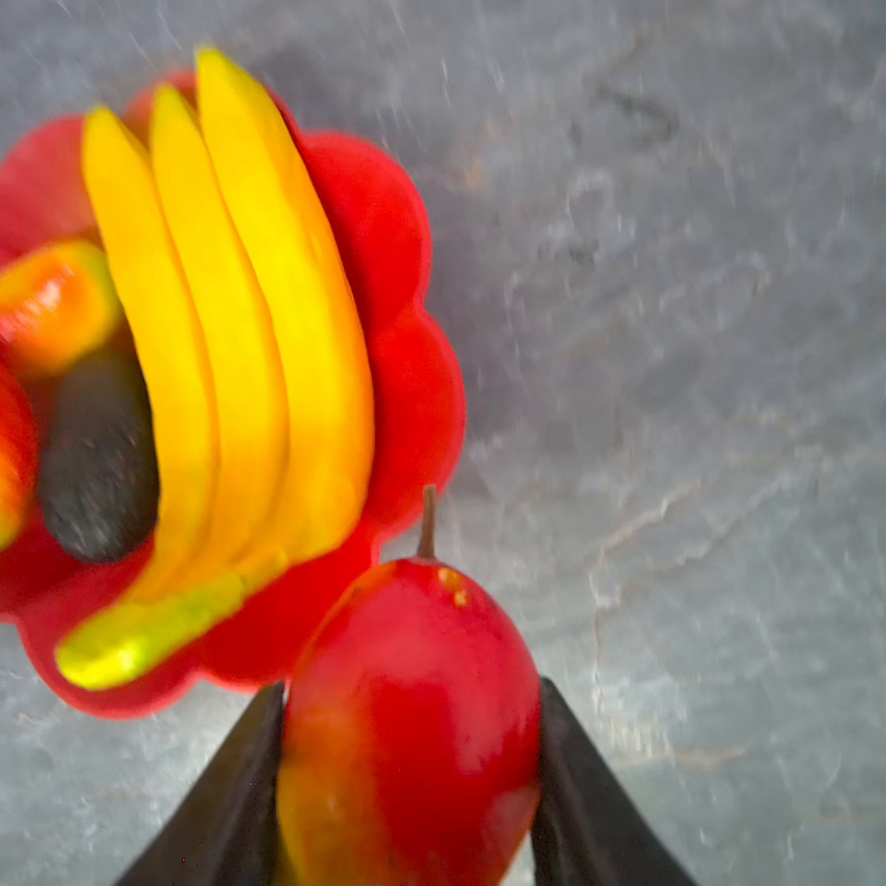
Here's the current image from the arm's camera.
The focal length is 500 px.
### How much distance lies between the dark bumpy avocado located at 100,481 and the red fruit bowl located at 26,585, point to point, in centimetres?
Around 6.0 centimetres

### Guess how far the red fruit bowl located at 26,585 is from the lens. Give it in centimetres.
Around 22.2 centimetres

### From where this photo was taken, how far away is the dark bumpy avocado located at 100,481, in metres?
Around 0.213 metres

